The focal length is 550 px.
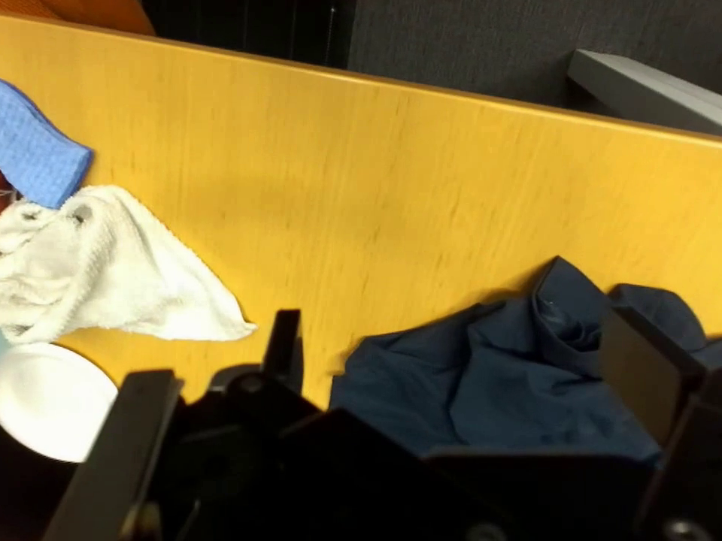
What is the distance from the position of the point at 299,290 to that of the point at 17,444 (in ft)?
1.387

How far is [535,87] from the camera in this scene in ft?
3.742

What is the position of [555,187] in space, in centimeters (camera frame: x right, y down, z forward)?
(15.5, -6.6, 44.2)

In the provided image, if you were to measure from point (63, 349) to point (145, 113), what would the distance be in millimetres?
273

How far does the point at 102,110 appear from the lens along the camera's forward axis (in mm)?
464

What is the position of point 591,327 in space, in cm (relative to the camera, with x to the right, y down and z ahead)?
(19.5, 4.8, 46.8)

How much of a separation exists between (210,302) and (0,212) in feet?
0.643

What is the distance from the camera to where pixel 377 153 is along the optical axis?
0.448 meters

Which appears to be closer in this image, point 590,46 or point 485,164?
point 485,164

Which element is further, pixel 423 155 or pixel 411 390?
pixel 411 390

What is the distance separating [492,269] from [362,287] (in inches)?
4.62

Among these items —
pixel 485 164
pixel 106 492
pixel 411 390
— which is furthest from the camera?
pixel 411 390

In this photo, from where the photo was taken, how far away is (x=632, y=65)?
3.043 feet

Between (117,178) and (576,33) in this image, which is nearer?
(117,178)

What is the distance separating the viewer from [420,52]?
1145mm

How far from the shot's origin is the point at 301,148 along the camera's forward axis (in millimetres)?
454

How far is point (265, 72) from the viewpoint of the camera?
43.1 centimetres

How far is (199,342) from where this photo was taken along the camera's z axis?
0.560 meters

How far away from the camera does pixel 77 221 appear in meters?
0.465

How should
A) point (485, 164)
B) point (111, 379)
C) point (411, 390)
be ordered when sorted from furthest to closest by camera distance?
point (111, 379) → point (411, 390) → point (485, 164)

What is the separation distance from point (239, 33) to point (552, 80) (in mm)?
664

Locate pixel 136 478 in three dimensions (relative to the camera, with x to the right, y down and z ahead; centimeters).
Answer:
(-3.5, 3.3, 8.6)

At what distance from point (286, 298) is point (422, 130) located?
0.661 feet
